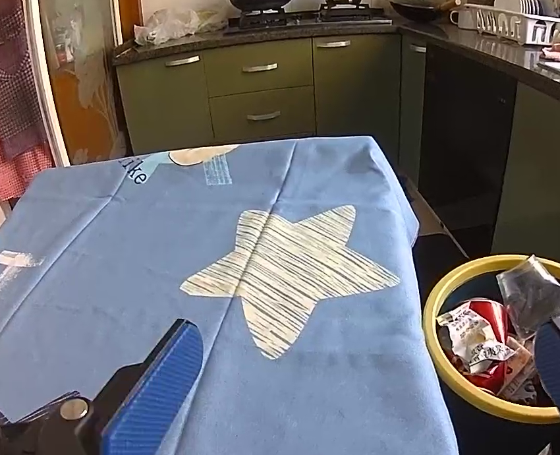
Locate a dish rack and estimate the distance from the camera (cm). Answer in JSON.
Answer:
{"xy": [524, 24], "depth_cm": 101.7}

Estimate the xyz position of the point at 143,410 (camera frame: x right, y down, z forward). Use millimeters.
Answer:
(-33, 41, 82)

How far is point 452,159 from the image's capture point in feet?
4.24

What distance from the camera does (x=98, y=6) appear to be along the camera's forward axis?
1384 millimetres

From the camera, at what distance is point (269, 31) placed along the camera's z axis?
1.54m

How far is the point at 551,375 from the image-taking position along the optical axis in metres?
0.09

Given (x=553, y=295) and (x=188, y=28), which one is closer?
(x=553, y=295)

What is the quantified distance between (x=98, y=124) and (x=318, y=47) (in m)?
0.95

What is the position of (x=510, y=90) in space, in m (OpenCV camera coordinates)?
(0.570, -0.350, 0.860)

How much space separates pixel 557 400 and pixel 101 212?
577 mm

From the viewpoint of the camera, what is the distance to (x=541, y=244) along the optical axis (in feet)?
2.78

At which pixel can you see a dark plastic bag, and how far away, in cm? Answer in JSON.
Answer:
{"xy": [533, 291], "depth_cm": 37.4}

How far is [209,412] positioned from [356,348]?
0.13 metres

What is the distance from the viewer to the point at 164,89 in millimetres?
1628

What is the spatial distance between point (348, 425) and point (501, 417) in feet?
0.45

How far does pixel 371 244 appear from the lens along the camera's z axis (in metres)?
0.41

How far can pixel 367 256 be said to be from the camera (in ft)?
1.32

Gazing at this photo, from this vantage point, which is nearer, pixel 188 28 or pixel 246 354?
pixel 246 354

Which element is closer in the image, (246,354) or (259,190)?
(246,354)
